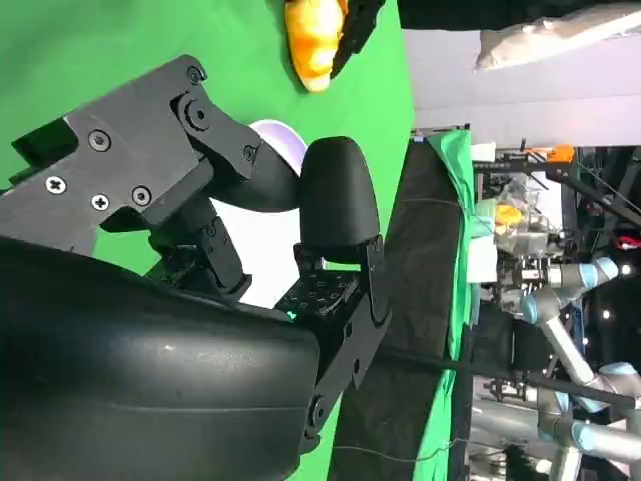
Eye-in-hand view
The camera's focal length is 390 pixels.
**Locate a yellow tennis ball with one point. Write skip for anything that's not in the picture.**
skip

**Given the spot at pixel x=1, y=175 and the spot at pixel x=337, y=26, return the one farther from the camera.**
The farther one is the spot at pixel x=337, y=26.

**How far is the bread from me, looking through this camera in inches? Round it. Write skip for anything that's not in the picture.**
Close to 14 inches.

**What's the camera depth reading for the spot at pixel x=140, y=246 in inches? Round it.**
It's about 10 inches away.

